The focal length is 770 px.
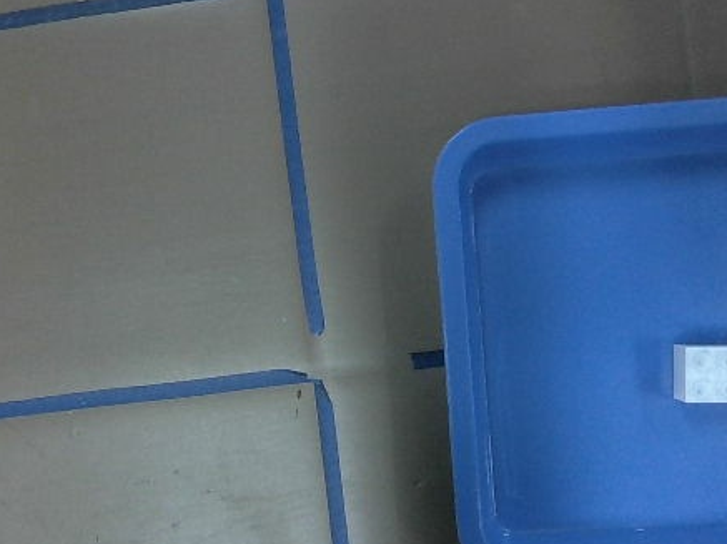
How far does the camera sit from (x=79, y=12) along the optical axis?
18.97 inches

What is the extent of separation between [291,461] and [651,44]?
1.087ft

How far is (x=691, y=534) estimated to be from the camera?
1.466 ft

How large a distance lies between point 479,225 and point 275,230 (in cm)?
12.4

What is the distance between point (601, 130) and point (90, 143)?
30.6cm

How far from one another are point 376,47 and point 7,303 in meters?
0.28

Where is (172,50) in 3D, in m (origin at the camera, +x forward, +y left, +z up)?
(0.479, 0.118, 0.137)

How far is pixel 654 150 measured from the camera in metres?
0.46

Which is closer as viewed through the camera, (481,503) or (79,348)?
(481,503)

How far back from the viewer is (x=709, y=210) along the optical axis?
461 millimetres

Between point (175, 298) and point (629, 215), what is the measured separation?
280 mm

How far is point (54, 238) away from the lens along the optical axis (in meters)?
0.48

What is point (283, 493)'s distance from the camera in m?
0.47

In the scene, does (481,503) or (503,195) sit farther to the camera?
(503,195)

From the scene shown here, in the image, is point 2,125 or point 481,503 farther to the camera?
point 2,125

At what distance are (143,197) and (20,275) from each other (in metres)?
0.09

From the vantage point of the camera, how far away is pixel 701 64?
0.47m

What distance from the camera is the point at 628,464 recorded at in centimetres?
45.9

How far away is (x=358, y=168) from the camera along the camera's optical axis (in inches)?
18.58

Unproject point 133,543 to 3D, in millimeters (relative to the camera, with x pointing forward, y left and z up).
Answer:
(471, 143, -169)

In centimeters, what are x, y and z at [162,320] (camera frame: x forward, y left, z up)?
(47.4, 12.5, -3.0)
